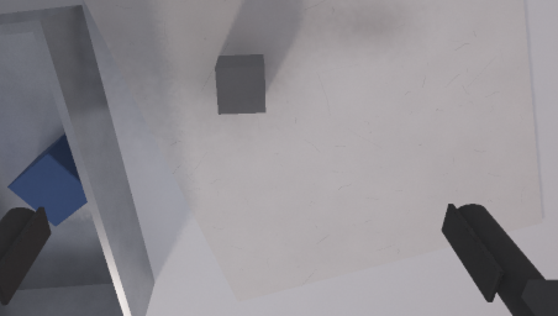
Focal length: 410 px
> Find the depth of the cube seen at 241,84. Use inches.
Depth: 9.0 in.
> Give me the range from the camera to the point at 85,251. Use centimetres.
Around 31.3 cm.
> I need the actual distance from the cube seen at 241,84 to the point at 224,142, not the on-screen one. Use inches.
Approximately 2.3 in.
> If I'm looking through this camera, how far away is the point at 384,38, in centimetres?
25.1 cm or so.
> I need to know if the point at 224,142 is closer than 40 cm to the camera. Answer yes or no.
Yes.
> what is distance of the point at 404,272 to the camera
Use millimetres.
That's 344 mm.
